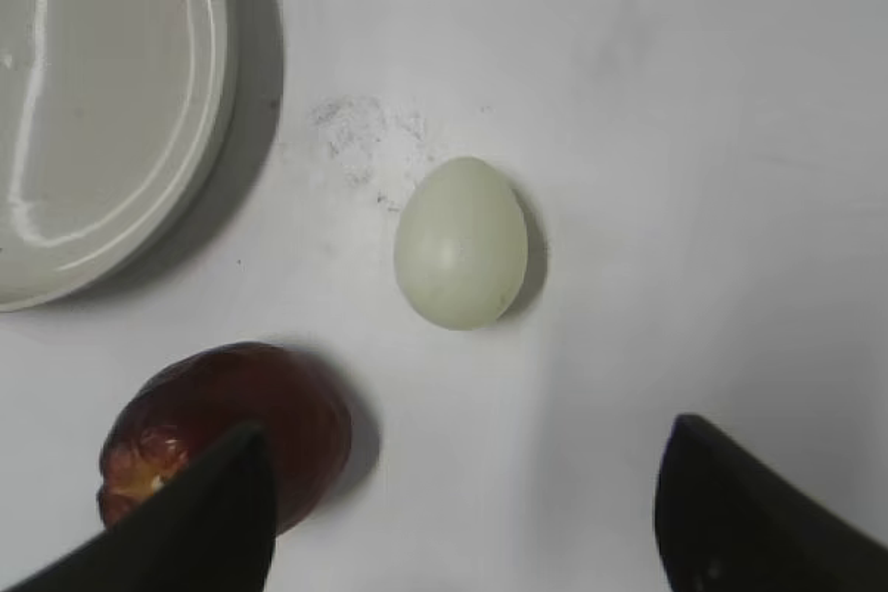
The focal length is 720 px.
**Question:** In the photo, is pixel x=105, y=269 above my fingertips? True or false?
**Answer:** True.

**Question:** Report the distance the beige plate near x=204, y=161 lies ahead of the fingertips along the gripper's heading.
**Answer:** It's 17.2 cm.

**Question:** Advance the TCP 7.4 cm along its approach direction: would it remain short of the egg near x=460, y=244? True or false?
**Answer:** true

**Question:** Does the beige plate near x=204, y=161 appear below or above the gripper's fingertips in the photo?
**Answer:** In the photo, the beige plate near x=204, y=161 is above the gripper's fingertips.

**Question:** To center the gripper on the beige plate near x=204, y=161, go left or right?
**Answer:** Easy: left.

